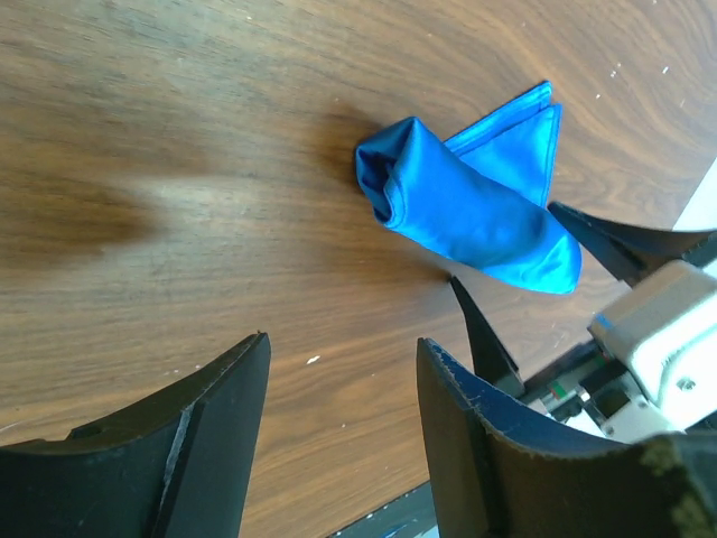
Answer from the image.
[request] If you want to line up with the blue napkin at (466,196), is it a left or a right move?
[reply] right
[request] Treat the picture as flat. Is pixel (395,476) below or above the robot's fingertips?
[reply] below
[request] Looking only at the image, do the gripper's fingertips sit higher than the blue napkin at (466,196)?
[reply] no
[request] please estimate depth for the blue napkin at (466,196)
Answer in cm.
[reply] about 22.9 centimetres
